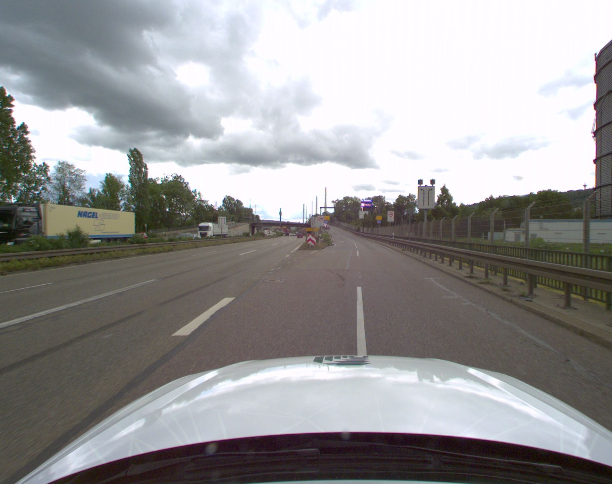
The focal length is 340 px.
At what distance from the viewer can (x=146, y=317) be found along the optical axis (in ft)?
20.9

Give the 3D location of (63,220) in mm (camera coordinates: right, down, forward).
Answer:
(-20584, -1897, 30982)

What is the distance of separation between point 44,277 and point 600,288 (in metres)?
16.6

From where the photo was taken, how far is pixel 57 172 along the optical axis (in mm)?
57728

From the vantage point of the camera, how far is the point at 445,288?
863 cm

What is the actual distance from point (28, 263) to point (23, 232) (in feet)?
47.8

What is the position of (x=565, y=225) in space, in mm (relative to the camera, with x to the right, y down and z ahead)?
(6099, -381, 7316)

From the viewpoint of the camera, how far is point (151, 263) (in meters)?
19.2

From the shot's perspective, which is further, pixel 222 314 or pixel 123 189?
pixel 123 189

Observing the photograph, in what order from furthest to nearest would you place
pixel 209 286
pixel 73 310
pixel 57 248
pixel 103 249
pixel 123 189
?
pixel 123 189 → pixel 103 249 → pixel 57 248 → pixel 209 286 → pixel 73 310

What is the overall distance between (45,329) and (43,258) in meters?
13.8

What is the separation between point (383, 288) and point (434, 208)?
1759 centimetres

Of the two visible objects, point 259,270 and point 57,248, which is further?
point 57,248

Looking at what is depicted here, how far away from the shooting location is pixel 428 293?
26.4 ft

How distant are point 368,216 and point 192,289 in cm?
6661

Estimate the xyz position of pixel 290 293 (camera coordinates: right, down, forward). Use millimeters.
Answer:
(-315, 1239, 8421)

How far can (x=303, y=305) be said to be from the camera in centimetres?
699

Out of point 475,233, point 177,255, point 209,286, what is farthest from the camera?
point 177,255

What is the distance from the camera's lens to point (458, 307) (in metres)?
6.46

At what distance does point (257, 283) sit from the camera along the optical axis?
1022cm

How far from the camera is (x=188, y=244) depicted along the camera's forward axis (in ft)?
114

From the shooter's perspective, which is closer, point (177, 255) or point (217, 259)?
point (217, 259)

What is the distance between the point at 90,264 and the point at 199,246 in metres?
17.6
